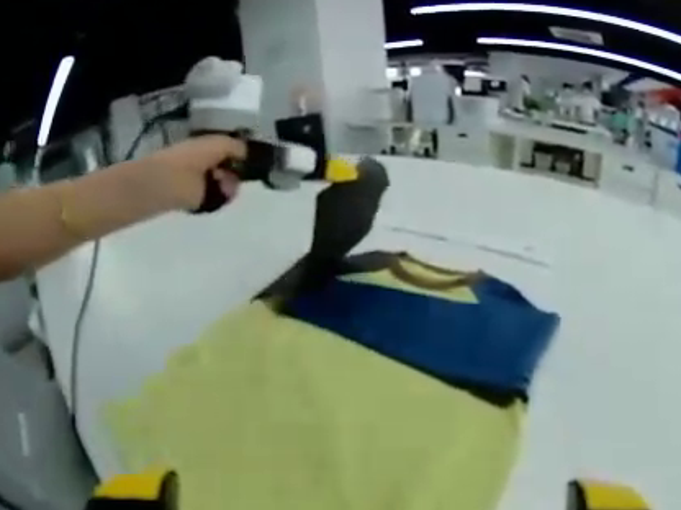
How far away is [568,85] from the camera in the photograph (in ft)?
13.793

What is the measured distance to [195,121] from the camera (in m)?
0.262

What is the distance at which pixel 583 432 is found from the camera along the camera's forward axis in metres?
0.195

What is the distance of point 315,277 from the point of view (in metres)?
0.470

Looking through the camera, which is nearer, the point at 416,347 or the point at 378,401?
the point at 378,401

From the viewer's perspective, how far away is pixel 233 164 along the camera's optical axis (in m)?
0.285

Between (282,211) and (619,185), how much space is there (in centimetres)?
216.3

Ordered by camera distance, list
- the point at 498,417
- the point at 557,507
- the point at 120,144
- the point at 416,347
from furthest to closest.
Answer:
the point at 120,144, the point at 416,347, the point at 498,417, the point at 557,507

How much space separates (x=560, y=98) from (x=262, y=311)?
18.308 feet

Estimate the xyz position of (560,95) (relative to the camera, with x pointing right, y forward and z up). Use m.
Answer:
(3.225, 4.103, 2.632)

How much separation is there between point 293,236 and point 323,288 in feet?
0.630

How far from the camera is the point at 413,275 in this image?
1.492ft

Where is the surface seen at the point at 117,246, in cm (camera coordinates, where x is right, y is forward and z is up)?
(-63.0, 83.2, 5.4)

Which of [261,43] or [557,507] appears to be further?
[261,43]

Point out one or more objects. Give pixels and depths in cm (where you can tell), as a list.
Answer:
- white table (645, 342): 26.9 cm
- yellow T-shirt (336, 453): 22.7 cm
- dark sleeve (338, 234)

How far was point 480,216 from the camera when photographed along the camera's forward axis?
0.632 m

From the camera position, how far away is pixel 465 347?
1.021 ft

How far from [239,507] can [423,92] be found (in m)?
2.680
